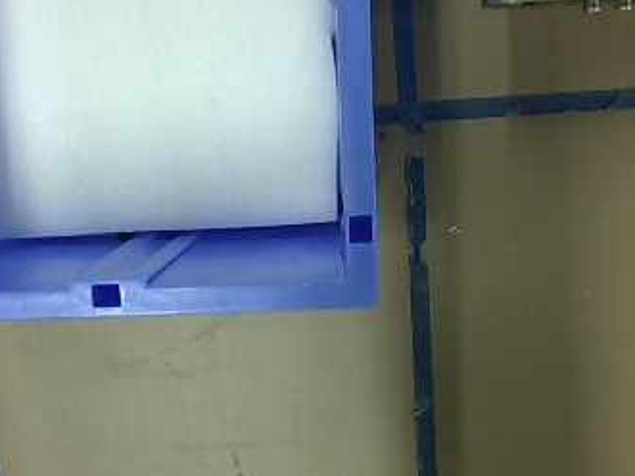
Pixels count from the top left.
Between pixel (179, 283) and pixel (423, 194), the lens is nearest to pixel (179, 283).
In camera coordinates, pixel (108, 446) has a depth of 474 mm.
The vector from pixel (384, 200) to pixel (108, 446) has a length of 198 mm.
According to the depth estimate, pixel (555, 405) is 461 mm from the camera.
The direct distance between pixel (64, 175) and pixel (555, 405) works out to 276 mm.
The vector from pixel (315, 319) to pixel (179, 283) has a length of 132 mm.
